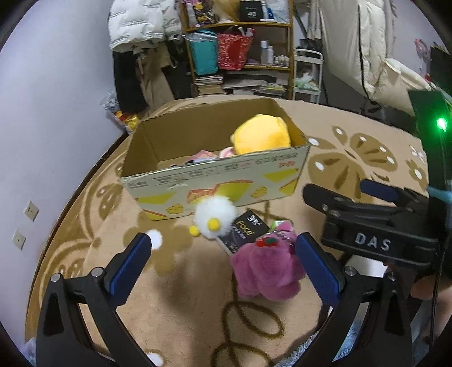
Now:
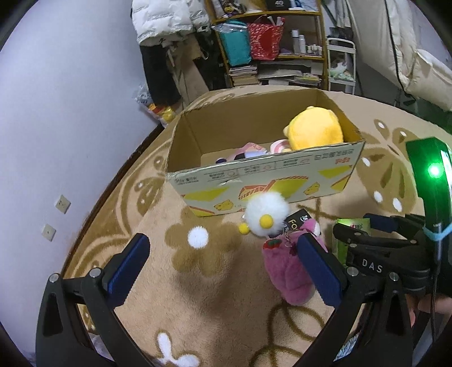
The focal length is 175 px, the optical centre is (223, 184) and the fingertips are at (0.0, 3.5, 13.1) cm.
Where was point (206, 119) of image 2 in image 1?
[162, 128]
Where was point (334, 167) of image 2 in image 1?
[279, 170]
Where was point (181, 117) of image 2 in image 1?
[139, 126]
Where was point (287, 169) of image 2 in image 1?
[230, 173]
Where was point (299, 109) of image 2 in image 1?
[248, 117]
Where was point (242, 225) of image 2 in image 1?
[192, 228]
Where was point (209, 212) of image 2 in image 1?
[162, 215]
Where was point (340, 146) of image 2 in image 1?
[282, 150]
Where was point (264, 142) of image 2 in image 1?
[217, 150]
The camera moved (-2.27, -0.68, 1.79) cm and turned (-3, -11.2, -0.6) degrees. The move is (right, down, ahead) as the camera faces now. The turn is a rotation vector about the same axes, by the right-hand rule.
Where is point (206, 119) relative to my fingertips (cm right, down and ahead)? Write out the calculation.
Match in image 1: (162, 128)
Lens distortion: small
Without the rotation = (162, 128) rotated by (3, 11.2, 0.6) degrees = (198, 120)
Parallax in x = 198 - 206 = -8 px, too small to triangulate
Depth ≈ 28.8 cm
Right of the camera ≈ -3.0 cm
Down from the camera ≈ -11.3 cm
Offset = (right, down, depth) - fingertips = (-3.0, -11.3, 28.8) - (0.0, 3.5, 13.1) = (-3.0, -14.8, 15.7) cm
Is that point where the fingertips would close? no
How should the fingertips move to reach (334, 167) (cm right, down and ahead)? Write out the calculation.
Match in image 1: (279, 170)
Lens distortion: too large to triangulate
Depth ≈ 18.6 cm
Right of the camera ≈ 14.0 cm
Down from the camera ≈ -2.1 cm
Offset = (right, down, depth) - fingertips = (14.0, -2.1, 18.6) - (0.0, 3.5, 13.1) = (14.0, -5.6, 5.5) cm
Is that point where the fingertips would close? no
